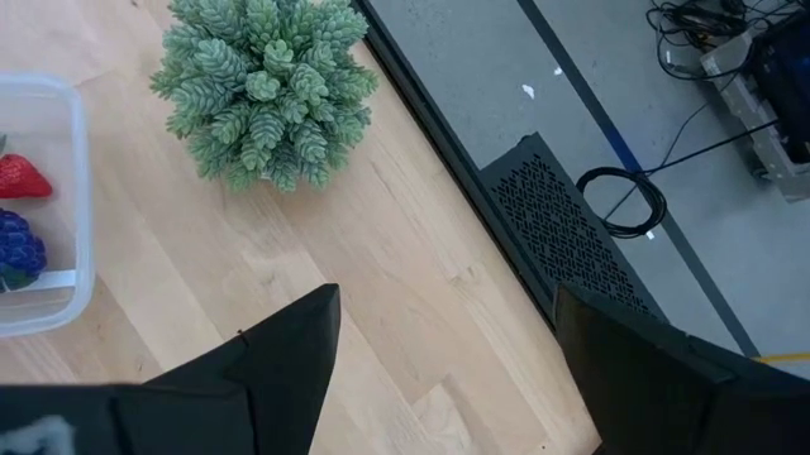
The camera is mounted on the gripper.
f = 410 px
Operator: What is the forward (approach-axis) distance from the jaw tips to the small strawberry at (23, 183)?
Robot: 18.5 cm
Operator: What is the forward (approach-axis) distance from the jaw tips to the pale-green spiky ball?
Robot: 16.0 cm
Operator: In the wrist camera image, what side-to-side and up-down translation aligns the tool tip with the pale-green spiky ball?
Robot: 9.6 cm left; 5.4 cm up
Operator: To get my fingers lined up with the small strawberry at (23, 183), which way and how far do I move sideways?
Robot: 28.4 cm left
